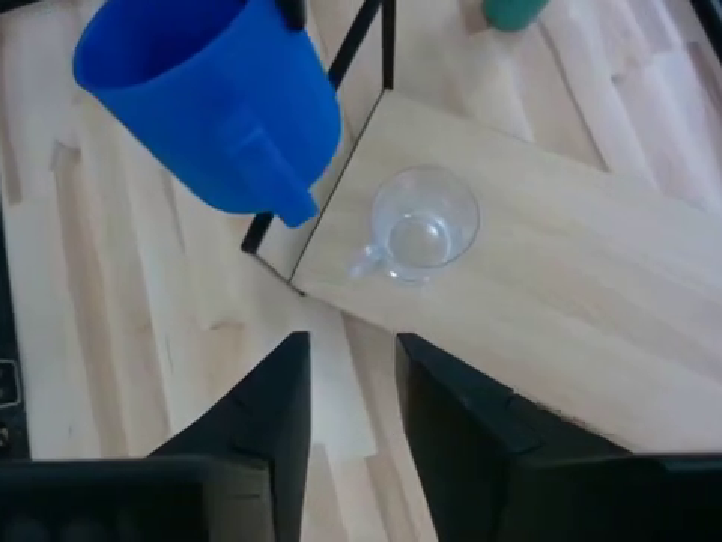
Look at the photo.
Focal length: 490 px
The camera is separated from point (318,398) by four hundred thirty-six millimetres.
From the viewpoint of this photo, point (367,380) is four hundred thirty-nine millimetres away.
Point (152,188) has a depth from the camera of four hundred seventy-seven millimetres.
